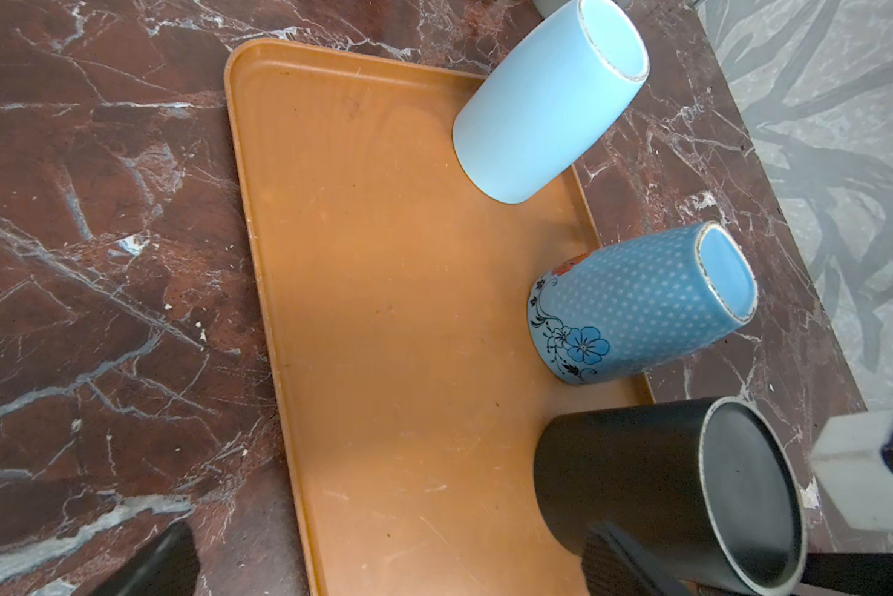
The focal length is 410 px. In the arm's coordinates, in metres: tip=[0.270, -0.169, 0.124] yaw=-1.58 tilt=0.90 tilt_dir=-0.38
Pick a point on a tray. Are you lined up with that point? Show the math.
Tray: at (399, 268)
Spot straight below the gripper: (282, 511)
Offset right in the picture ≈ 0.059 m
Offset up in the picture ≈ 0.127 m
Picture right, in the arm's axes = (cos(yaw), sin(yaw)) = (cos(-1.58), sin(-1.58)) = (-0.009, -1.000)
Picture up, in the arm's axes = (-sin(yaw), cos(yaw)) = (1.000, -0.009)
Move = offset right · picture right + offset up · picture up = 0.059 · (-0.009, -1.000) + 0.127 · (1.000, -0.009) = (0.126, -0.060) m
Goal = tip + move = (0.270, -0.169) + (0.126, -0.060) = (0.396, -0.229) m
Distance to move = √(0.126² + (-0.060)²) = 0.140 m
Lined up (within 0.02 m)? 0.140 ≥ 0.02, so no
